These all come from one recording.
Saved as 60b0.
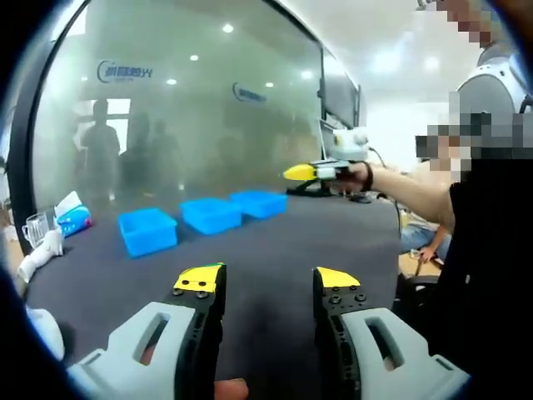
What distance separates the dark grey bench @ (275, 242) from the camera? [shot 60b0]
0.360 m.
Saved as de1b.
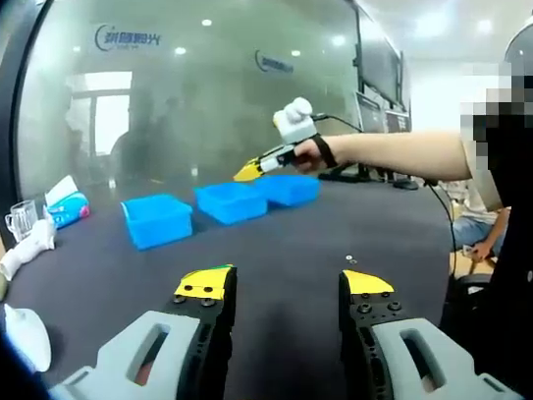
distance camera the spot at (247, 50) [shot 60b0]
0.739 m.
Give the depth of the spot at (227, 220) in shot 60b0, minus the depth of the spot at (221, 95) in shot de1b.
-0.259 m.
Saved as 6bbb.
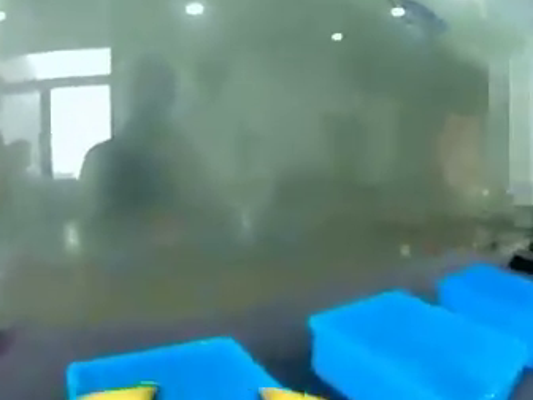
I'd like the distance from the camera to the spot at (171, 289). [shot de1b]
0.212 m.
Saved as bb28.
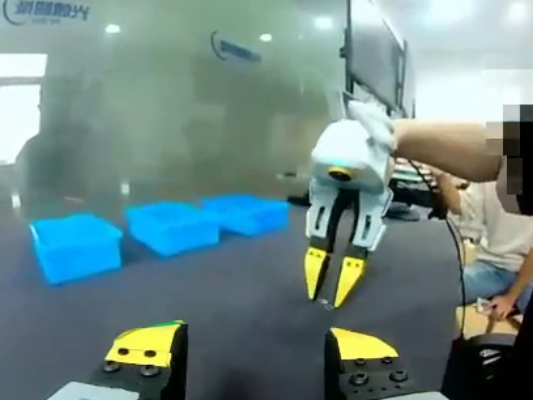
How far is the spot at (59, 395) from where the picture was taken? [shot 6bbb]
0.199 m.
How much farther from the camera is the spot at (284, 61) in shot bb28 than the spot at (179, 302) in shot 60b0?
0.986 m.
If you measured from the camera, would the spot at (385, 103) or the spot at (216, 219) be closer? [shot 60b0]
The spot at (216, 219).
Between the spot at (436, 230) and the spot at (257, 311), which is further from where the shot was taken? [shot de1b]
The spot at (436, 230).
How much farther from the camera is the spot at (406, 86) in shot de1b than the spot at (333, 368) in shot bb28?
0.947 m.
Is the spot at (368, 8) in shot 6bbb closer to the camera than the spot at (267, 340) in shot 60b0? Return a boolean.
False
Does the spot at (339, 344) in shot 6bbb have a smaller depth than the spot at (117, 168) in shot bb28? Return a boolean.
True
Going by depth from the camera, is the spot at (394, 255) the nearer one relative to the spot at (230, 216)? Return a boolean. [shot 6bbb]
False
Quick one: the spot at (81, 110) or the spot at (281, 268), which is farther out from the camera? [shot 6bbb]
The spot at (281, 268).
